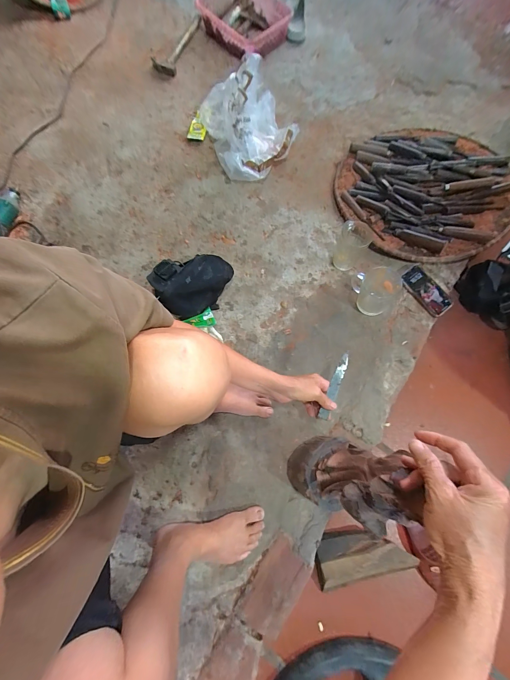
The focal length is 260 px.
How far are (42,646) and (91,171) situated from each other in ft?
3.174

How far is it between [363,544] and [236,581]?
0.939 ft

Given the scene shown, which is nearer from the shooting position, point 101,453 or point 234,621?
point 101,453

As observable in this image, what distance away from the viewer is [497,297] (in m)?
0.716

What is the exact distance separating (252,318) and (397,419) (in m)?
0.466

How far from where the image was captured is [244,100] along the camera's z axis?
0.755 m

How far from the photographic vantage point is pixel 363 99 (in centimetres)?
89.8

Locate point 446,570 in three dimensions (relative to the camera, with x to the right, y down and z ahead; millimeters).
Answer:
(157, 190, 216)

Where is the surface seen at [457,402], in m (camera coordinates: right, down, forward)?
(0.546, 0.170, 0.708)

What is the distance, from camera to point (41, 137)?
768mm

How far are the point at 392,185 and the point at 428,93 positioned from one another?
1.521 feet

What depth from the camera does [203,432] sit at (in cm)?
62.2

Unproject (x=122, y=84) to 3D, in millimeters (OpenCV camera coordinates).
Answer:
(-404, -778, 800)

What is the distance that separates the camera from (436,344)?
0.748m

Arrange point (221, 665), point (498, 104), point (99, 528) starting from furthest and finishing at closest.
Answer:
1. point (498, 104)
2. point (221, 665)
3. point (99, 528)

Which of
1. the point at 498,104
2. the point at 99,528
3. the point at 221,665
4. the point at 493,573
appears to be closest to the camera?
the point at 493,573

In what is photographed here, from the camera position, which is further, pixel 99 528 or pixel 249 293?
pixel 249 293

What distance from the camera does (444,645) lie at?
190 millimetres

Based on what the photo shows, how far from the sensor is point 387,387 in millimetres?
630

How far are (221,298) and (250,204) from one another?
32.4cm

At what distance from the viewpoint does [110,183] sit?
753 mm

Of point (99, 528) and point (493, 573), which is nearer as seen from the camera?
point (493, 573)

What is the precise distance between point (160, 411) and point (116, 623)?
22.3 centimetres
